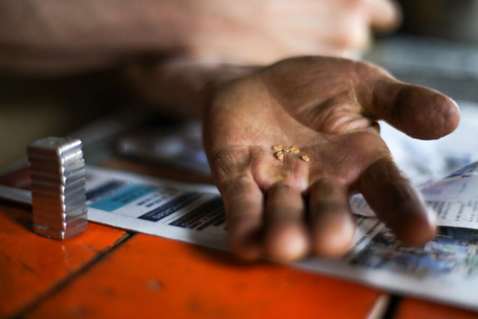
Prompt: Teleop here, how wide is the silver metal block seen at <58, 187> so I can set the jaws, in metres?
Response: Close to 0.028 m.

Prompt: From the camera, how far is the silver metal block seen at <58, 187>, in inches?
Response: Looks like 12.2 in.

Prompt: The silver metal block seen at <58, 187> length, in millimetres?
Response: close to 53 mm

